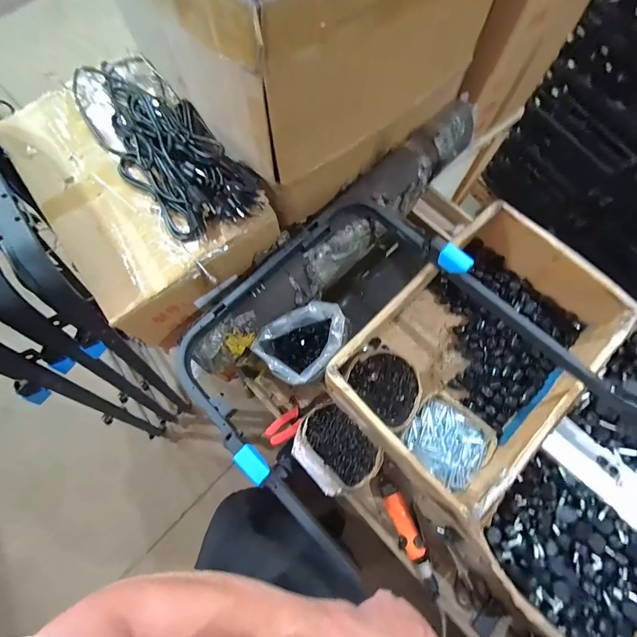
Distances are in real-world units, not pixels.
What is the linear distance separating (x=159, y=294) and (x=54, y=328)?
0.202 m

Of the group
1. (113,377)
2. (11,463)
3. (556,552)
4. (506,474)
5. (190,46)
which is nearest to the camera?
(190,46)

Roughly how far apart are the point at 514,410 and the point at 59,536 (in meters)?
1.886

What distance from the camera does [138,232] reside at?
0.580 meters

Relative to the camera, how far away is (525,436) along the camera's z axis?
0.578 meters

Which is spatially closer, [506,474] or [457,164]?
[506,474]

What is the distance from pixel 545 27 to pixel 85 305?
110.6cm

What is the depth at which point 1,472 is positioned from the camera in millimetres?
1344

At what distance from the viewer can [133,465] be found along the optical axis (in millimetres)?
1533

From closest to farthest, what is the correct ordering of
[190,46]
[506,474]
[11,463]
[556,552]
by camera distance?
1. [190,46]
2. [506,474]
3. [556,552]
4. [11,463]

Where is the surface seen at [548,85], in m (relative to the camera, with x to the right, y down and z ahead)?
(0.853, -0.865, 1.201)

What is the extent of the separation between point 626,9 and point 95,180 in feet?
5.112

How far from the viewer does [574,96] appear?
1.148 metres

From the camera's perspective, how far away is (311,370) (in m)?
0.637

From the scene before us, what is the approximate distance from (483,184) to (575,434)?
1293mm

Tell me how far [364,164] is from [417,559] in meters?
0.814

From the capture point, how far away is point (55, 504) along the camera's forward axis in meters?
1.433

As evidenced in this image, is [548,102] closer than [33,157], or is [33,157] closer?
[33,157]

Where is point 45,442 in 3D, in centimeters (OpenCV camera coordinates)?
(-122.3, 55.6, 144.8)

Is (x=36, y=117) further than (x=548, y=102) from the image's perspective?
No

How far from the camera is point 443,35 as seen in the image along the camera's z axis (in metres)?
0.606

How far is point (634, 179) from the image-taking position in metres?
1.034

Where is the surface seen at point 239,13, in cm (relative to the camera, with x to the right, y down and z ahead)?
(-8.8, -33.7, 35.7)
